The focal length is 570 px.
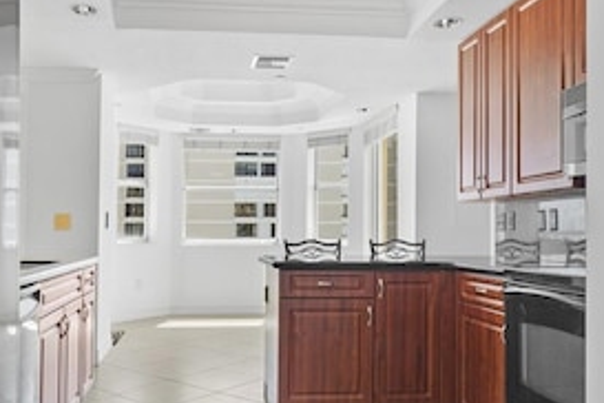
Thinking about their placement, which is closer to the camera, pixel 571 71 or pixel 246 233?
pixel 571 71

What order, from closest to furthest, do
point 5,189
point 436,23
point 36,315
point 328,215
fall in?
1. point 5,189
2. point 36,315
3. point 436,23
4. point 328,215

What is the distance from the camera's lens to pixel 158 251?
24.7 ft

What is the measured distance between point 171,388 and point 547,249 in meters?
2.78

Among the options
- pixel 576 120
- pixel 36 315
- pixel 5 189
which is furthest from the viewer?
pixel 576 120

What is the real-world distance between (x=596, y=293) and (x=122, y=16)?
11.3 feet

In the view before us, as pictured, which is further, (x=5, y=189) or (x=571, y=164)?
(x=571, y=164)

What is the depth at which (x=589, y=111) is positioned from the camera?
1.57 m

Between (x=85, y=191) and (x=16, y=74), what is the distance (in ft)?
11.9

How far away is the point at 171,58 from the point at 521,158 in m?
2.81

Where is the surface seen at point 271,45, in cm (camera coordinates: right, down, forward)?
(-26, -113, 435)

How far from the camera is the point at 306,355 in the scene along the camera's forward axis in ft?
11.0

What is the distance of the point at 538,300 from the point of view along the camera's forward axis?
8.62 ft

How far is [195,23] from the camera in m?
3.99

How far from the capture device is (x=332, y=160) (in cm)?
779

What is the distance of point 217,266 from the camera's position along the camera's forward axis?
789 centimetres

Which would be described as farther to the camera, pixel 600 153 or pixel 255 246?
pixel 255 246

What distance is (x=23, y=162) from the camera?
473cm

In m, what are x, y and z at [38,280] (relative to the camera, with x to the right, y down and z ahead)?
(-1.15, 0.35, 2.34)

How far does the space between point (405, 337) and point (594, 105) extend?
7.28ft

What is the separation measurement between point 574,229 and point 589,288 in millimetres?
2283

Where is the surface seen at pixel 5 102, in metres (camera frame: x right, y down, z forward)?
(-0.72, -0.23, 1.33)

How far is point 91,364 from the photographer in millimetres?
3872
